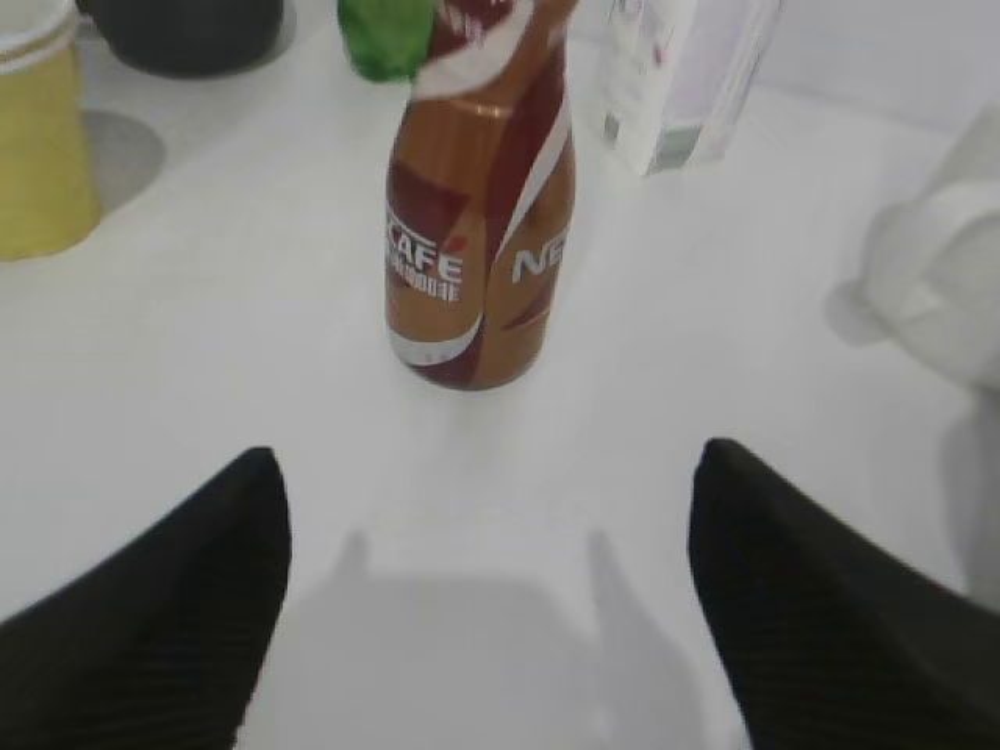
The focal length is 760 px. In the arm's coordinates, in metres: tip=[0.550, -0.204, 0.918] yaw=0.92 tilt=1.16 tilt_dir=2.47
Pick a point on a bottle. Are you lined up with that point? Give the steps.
Bottle: pixel (480, 191)
Where the gripper would land if lowered vertically: (470, 702)
Gap right in the image ≈ -0.002 m
Gap up in the image ≈ 0.098 m
Image right, in the arm's axes = (cos(yaw), sin(yaw)) = (cos(0.92), sin(0.92)) = (0.606, 0.796)
Image up, in the arm's axes = (-sin(yaw), cos(yaw)) = (-0.796, 0.606)
Move = gap right × image right + gap up × image up = -0.002 × (0.606, 0.796) + 0.098 × (-0.796, 0.606) = (-0.079, 0.058) m
Target = tip + move = (0.550, -0.204) + (-0.079, 0.058) = (0.471, -0.146) m
Length of the move = √((-0.079)² + 0.058²) = 0.098 m
Lined up (within 0.02 m)? 0.098 ≥ 0.02, so no
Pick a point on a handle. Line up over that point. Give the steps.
Handle: pixel (922, 233)
Where the gripper would land if lowered vertically: (470, 702)
Gap right in the image ≈ 0.147 m
Gap up in the image ≈ 0.133 m
Image right, in the arm's axes = (cos(yaw), sin(yaw)) = (cos(0.92), sin(0.92)) = (0.606, 0.796)
Image up, in the arm's axes = (-sin(yaw), cos(yaw)) = (-0.796, 0.606)
Move = gap right × image right + gap up × image up = 0.147 × (0.606, 0.796) + 0.133 × (-0.796, 0.606) = (-0.017, 0.198) m
Target = tip + move = (0.550, -0.204) + (-0.017, 0.198) = (0.533, -0.006) m
Length of the move = √((-0.017)² + 0.198²) = 0.199 m
Lined up already (within 0.02 m)? 0.199 ≥ 0.02, so no
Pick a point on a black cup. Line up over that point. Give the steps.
Black cup: pixel (167, 38)
Where the gripper would land if lowered vertically: (470, 702)
Gap right in the image ≈ -0.138 m
Gap up in the image ≈ 0.276 m
Image right, in the arm's axes = (cos(yaw), sin(yaw)) = (cos(0.92), sin(0.92)) = (0.606, 0.796)
Image up, in the arm's axes = (-sin(yaw), cos(yaw)) = (-0.796, 0.606)
Move = gap right × image right + gap up × image up = -0.138 × (0.606, 0.796) + 0.276 × (-0.796, 0.606) = (-0.303, 0.057) m
Target = tip + move = (0.550, -0.204) + (-0.303, 0.057) = (0.247, -0.147) m
Length of the move = √((-0.303)² + 0.057²) = 0.308 m
Lined up already (within 0.02 m)? 0.308 ≥ 0.02, so no
